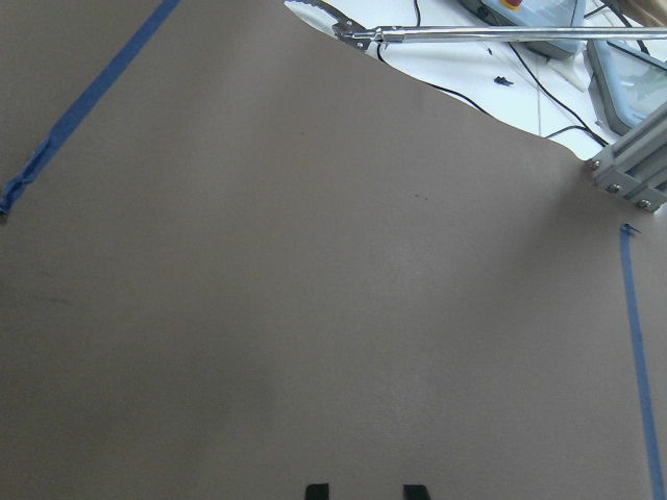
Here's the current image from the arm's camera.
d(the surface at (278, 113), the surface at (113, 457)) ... 9 in
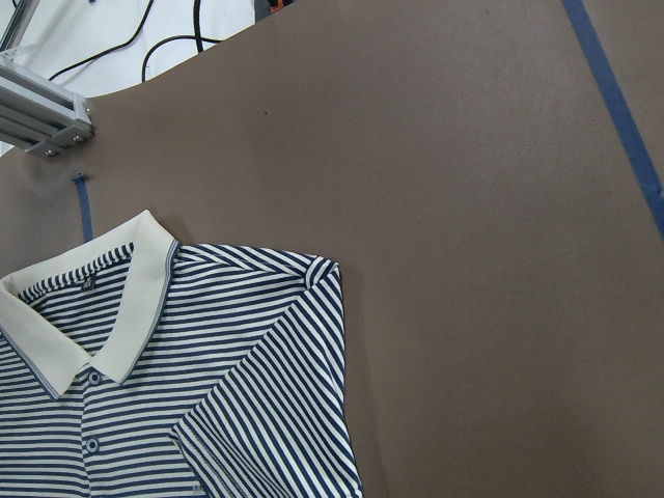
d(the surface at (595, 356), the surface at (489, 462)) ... 3 in
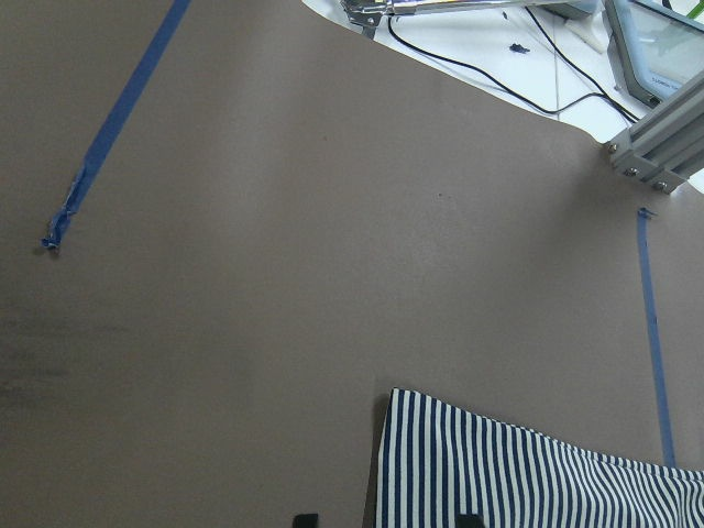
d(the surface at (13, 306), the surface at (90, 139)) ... 4 in
